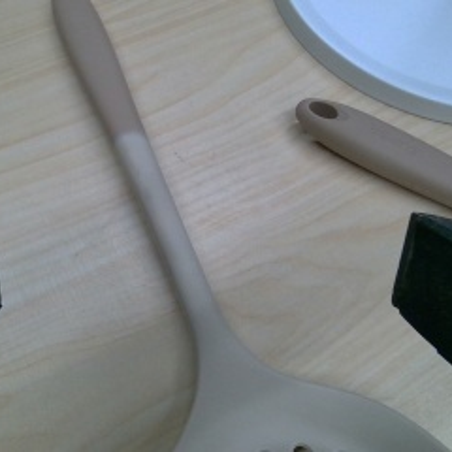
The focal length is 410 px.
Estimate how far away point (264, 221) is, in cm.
18.6
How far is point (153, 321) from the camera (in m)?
0.17
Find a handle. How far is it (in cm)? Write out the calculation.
Position in the image: (360, 136)
Edges: (424, 195), (445, 153)
Size in pixels = sqrt((445 - 424)**2 + (195 - 153)**2) = 47 px
Real size ~ 2.1 cm
Distance from the camera = focal length * real size / size in pixels = 410 * 2.1 / 47 = 18.3 cm
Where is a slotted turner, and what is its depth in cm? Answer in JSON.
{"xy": [262, 411], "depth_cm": 14.7}
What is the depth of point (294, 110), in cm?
21.0
